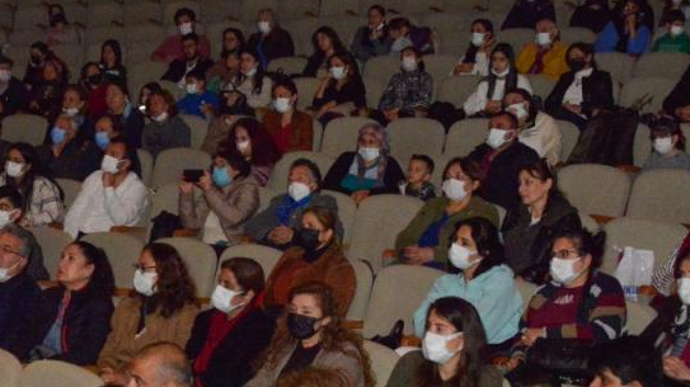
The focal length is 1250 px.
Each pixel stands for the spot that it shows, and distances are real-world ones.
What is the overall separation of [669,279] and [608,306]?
2.96ft

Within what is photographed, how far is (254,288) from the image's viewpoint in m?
5.32

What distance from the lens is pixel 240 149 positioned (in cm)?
811

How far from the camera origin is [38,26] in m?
13.8

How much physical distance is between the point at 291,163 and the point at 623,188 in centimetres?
203

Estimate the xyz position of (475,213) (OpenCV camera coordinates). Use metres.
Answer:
(0.64, 0.10, 6.31)

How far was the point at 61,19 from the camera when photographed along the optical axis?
13234 mm

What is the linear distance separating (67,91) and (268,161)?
203 centimetres

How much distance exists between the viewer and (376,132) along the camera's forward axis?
7625 millimetres

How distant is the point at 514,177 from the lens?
7.27m

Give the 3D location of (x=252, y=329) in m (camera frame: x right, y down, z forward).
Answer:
(-0.39, 0.57, 5.25)

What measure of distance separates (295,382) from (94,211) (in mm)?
4381

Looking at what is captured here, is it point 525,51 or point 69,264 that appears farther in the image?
point 525,51

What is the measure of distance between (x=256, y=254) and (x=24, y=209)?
2324 millimetres

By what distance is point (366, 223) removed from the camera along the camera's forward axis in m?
6.91

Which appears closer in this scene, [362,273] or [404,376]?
[404,376]

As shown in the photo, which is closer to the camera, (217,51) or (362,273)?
(362,273)

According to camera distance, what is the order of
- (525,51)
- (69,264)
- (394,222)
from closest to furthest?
(69,264)
(394,222)
(525,51)

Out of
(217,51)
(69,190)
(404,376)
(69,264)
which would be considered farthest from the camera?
(217,51)

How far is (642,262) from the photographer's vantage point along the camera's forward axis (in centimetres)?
590

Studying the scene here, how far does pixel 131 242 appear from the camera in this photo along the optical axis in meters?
6.81

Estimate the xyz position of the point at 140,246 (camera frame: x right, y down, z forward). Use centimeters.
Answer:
(-112, 29, 678)

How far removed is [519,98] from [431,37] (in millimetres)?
2972
